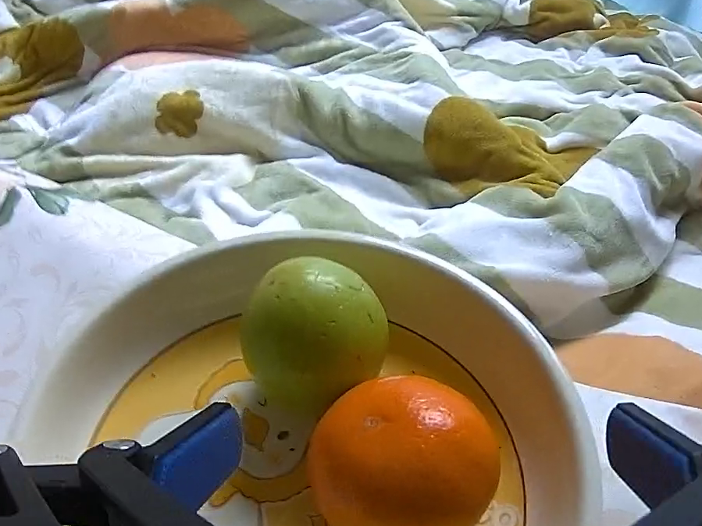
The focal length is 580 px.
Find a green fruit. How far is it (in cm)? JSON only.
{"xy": [315, 332], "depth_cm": 18.0}
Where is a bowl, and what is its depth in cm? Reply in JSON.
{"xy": [561, 385], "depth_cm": 18.4}
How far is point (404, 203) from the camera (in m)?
0.569
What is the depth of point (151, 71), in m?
0.647
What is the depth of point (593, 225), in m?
0.459
